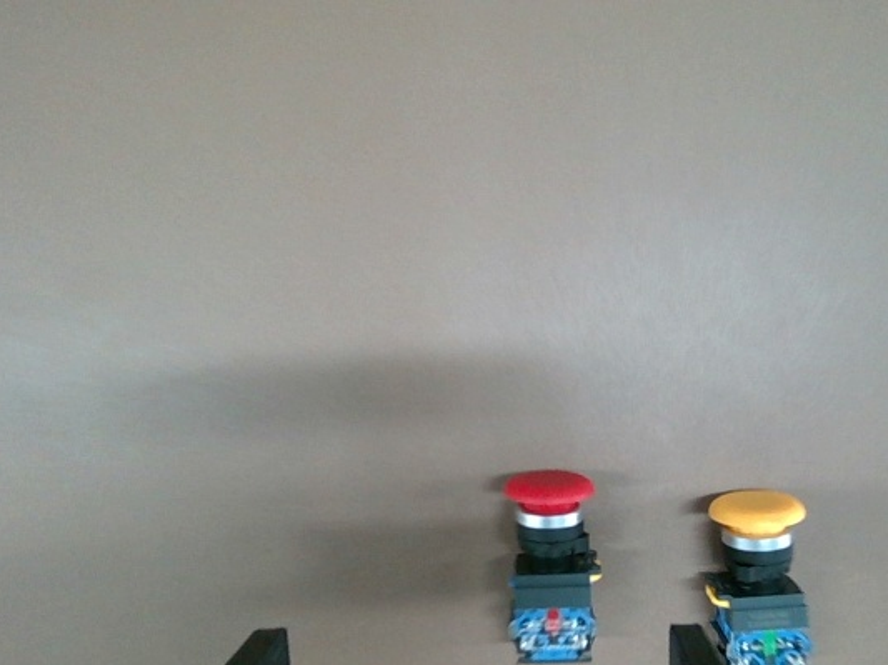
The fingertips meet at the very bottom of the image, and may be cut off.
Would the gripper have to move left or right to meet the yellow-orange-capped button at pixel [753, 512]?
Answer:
Easy: right.
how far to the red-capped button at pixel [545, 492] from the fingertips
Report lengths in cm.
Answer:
About 10.9cm straight-line.
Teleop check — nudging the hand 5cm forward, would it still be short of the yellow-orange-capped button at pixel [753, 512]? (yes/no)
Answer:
yes
